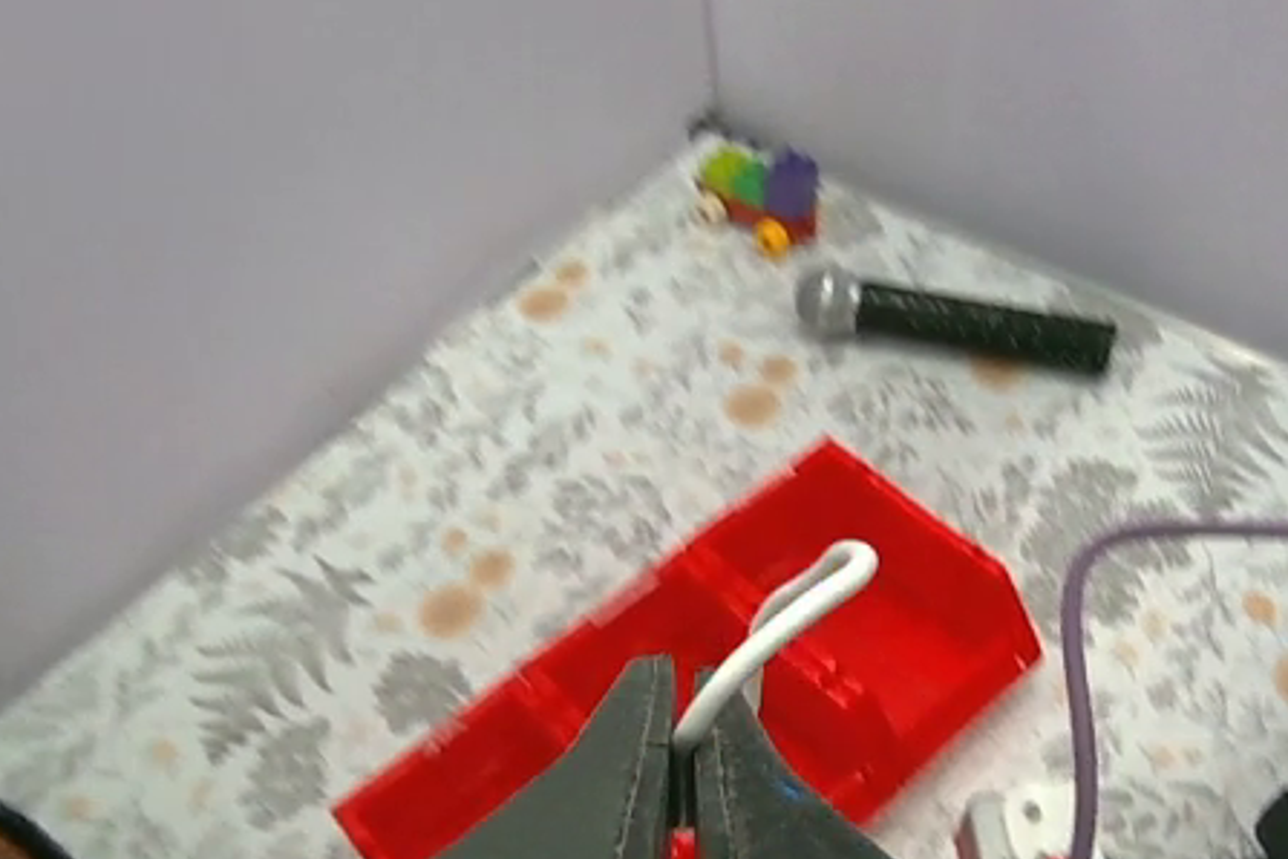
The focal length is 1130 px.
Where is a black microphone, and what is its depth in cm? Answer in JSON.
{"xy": [837, 301], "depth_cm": 82.4}
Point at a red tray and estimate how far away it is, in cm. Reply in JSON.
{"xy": [868, 696], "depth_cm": 59.9}
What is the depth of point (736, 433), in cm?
81.1
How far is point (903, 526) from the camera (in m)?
0.676
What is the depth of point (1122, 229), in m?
0.869
